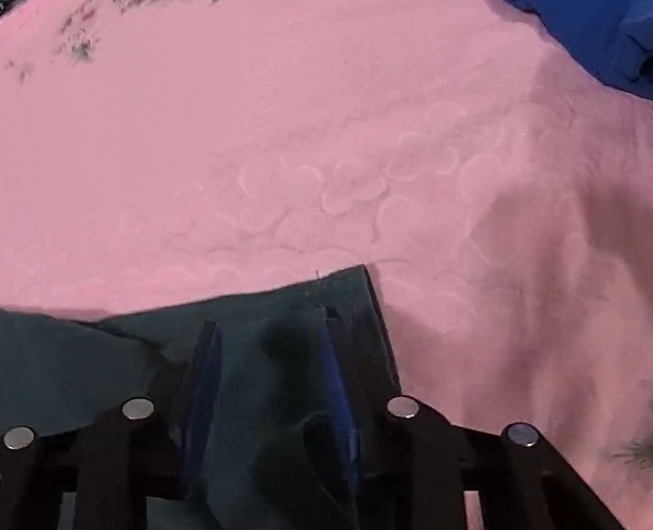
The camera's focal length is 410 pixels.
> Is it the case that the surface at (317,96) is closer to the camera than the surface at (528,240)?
no
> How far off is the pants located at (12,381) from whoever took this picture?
0.151m
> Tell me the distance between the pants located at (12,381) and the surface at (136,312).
0.080m
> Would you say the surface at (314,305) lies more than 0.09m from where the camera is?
yes
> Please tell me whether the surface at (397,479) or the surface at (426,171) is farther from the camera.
the surface at (426,171)
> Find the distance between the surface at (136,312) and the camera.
0.169m
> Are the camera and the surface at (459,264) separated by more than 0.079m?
yes
